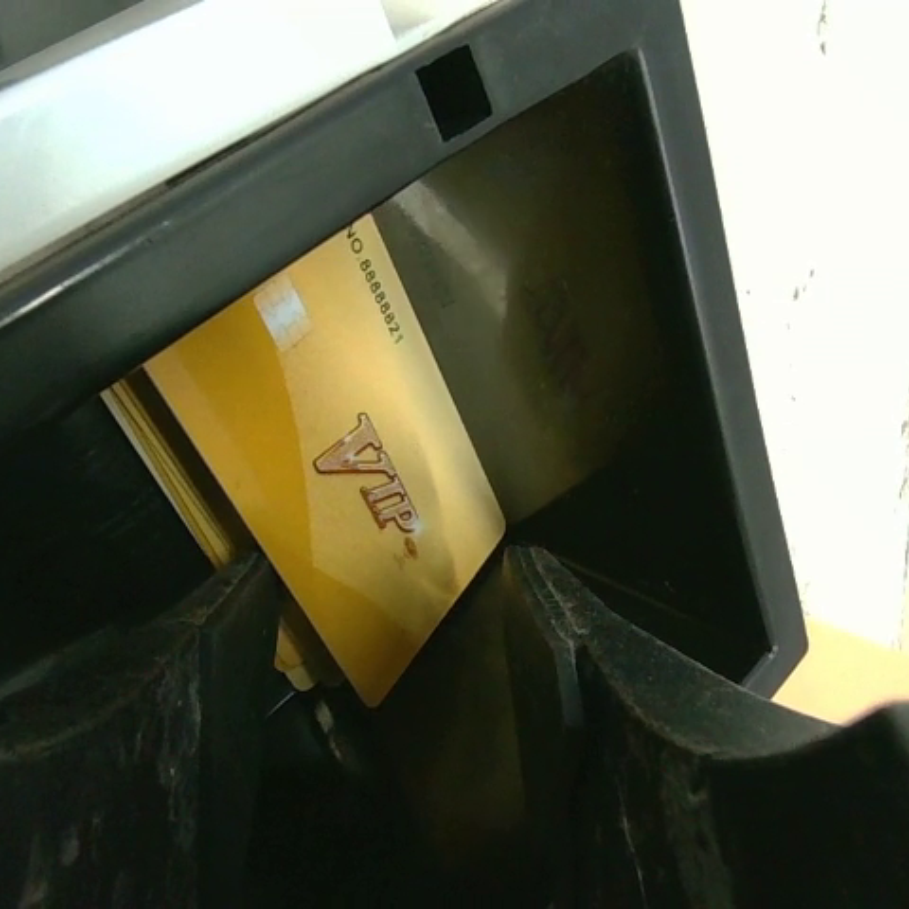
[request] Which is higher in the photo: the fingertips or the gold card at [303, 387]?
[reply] the gold card at [303, 387]
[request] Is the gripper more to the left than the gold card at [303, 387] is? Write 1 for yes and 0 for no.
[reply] 0
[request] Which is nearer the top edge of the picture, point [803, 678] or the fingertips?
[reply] the fingertips
